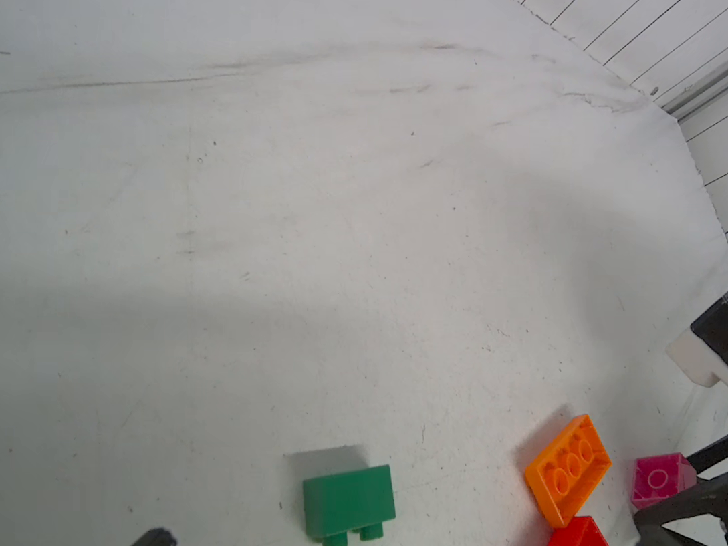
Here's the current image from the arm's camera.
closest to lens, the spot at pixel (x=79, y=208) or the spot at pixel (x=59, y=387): The spot at pixel (x=59, y=387).
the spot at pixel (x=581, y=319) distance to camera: 32.4 centimetres.
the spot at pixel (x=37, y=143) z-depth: 17.1 centimetres.
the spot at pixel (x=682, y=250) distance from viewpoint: 49.7 centimetres.
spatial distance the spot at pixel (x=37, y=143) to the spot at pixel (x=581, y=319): 32.6 centimetres.
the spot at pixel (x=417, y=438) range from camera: 20.8 centimetres.
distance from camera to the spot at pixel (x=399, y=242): 25.2 centimetres.
